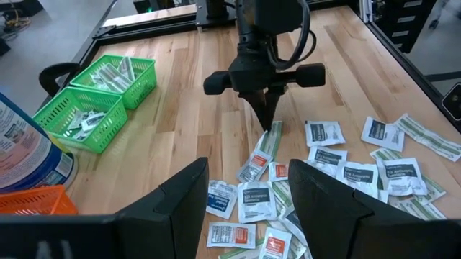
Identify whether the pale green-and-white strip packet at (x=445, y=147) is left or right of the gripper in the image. right
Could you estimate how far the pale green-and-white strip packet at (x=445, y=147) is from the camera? 13.0 in
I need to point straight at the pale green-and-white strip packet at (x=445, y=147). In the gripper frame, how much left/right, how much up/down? right: 11.6 in, down: 3.1 in
